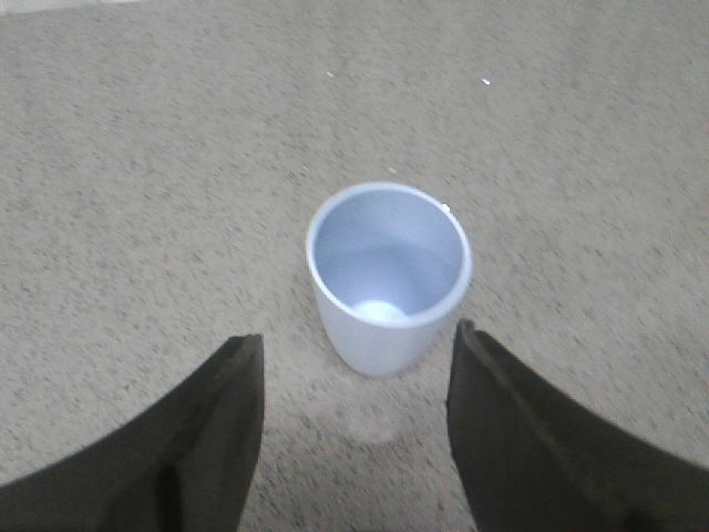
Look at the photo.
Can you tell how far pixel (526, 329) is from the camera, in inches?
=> From the viewpoint of this photo, pixel (526, 329) is 14.0 inches away.
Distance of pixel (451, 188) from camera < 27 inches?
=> Yep
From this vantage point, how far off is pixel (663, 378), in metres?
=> Along the camera's viewing axis, pixel (663, 378) is 0.341 metres out.
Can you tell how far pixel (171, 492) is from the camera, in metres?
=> Pixel (171, 492) appears at a camera distance of 0.072 metres.
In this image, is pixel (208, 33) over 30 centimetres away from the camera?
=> Yep
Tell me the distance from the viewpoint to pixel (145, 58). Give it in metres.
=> Relative to the camera, pixel (145, 58) sits at a depth of 0.493 metres.
